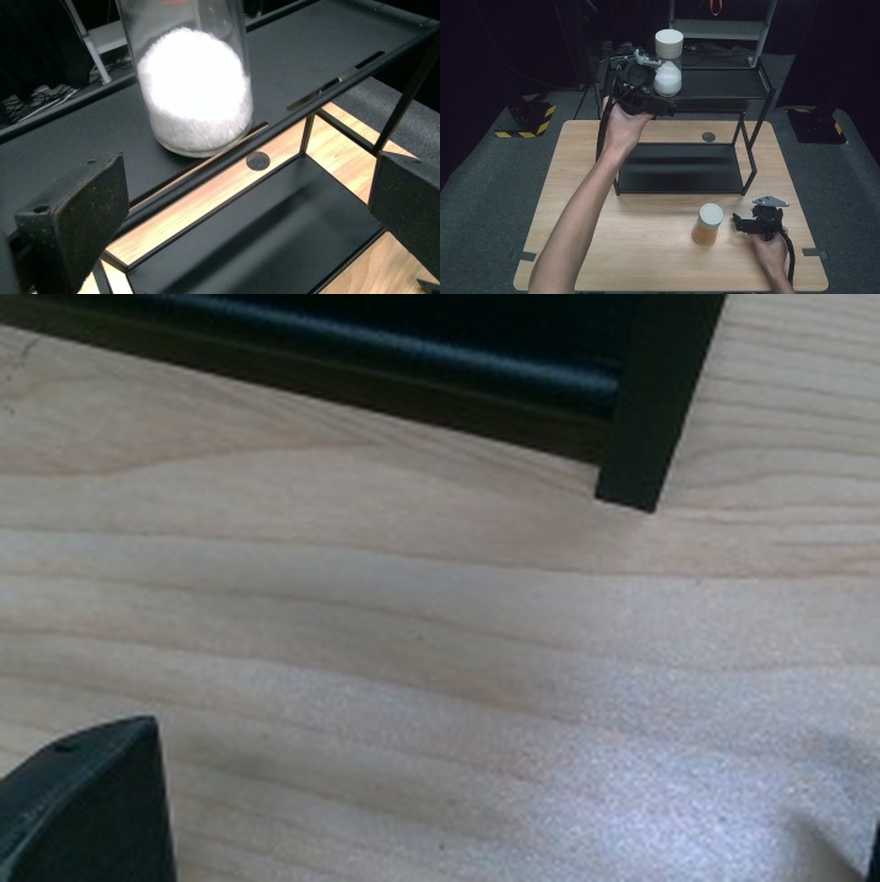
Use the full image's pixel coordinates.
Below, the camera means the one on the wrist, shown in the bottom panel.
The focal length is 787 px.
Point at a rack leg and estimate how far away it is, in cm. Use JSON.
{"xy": [643, 444], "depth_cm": 14.7}
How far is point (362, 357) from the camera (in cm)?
15.1
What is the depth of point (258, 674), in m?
0.144
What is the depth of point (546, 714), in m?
0.139
